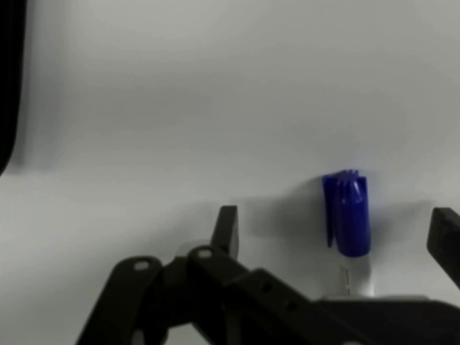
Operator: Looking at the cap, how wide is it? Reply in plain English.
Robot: The real-world width of the cap is close to 2.0 cm.
